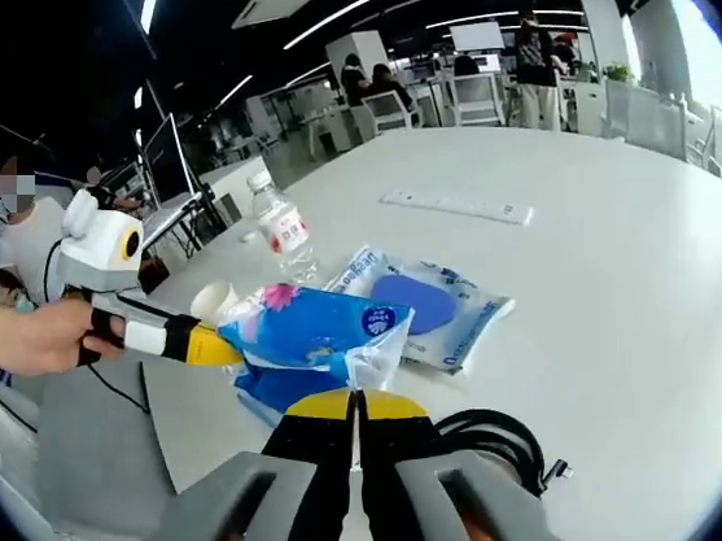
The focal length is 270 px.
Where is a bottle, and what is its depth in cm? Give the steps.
Position in the image: (279, 219)
Edge pixels: (266, 237), (300, 218)
Apparent span = √((300 - 266)² + (237 - 218)²) = 39 px
Actual span ≈ 5.3 cm
Depth = focal length × actual span / apparent span = 270 × 5.3 / 39 = 36.7 cm
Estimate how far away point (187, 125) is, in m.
3.863
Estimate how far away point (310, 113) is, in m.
4.688
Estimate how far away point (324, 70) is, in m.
4.448
